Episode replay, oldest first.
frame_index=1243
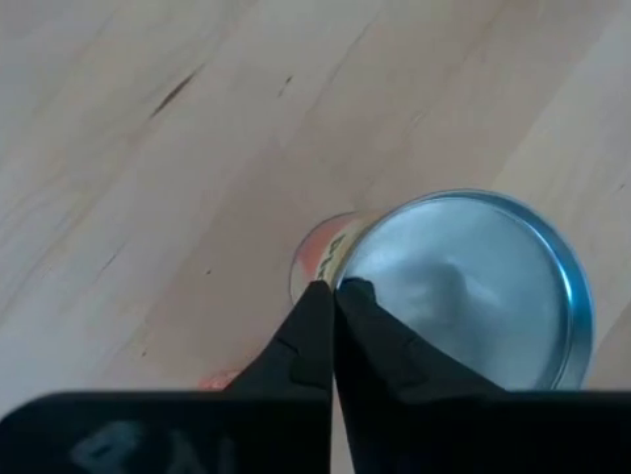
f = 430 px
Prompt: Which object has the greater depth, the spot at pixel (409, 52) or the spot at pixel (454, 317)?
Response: spot at pixel (409, 52)

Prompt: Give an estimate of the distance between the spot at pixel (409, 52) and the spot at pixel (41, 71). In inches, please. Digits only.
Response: 6.0

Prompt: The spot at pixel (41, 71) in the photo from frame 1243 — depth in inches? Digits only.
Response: 6.3

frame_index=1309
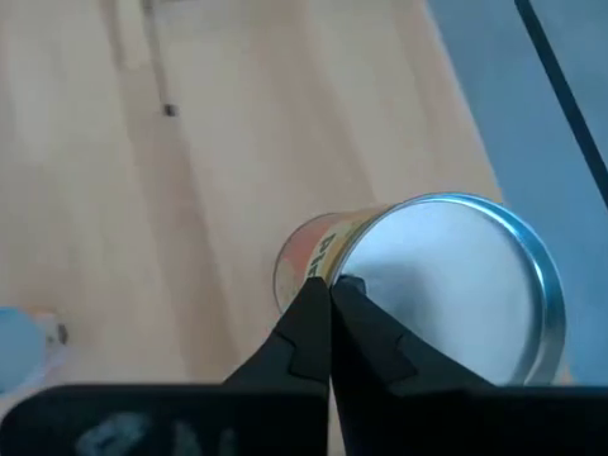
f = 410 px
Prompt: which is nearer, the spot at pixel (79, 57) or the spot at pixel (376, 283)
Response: spot at pixel (376, 283)

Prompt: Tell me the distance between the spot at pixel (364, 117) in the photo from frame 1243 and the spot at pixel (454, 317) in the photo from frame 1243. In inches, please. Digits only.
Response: 3.7

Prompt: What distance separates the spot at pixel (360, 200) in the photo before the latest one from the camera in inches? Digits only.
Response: 7.2

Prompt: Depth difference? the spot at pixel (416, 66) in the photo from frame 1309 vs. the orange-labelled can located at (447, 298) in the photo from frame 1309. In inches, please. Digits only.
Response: 5.6

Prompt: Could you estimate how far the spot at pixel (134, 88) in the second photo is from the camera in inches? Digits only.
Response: 15.2

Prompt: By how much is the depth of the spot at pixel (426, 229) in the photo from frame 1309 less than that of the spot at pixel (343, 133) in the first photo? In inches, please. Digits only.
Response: 1.9

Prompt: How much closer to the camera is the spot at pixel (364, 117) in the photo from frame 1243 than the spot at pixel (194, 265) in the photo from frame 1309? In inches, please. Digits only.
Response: 7.4

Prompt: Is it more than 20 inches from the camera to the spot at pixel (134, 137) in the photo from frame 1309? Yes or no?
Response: no

